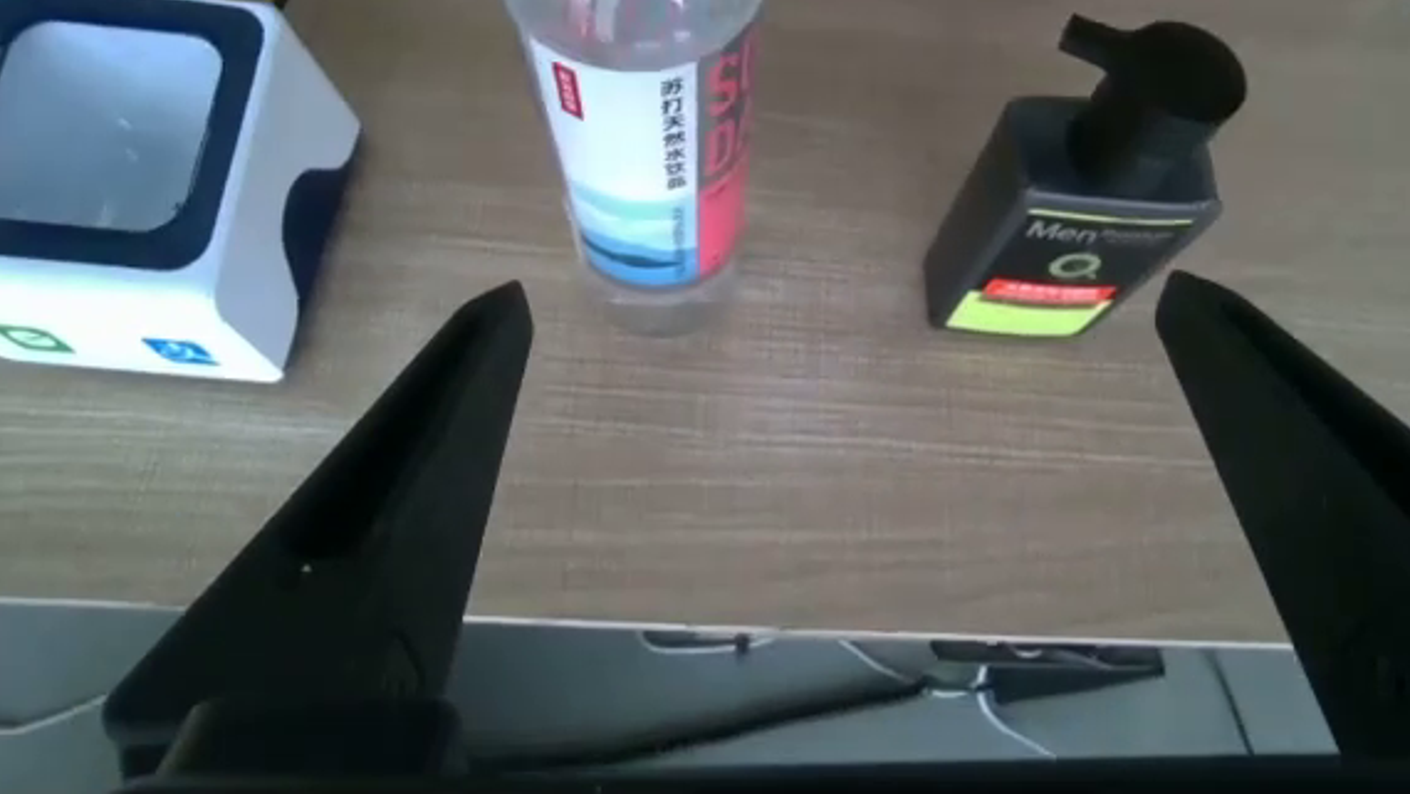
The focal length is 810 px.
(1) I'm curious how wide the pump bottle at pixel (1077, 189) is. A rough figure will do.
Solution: 7 centimeters.
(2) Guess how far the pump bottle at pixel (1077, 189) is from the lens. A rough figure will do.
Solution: 23 centimeters.
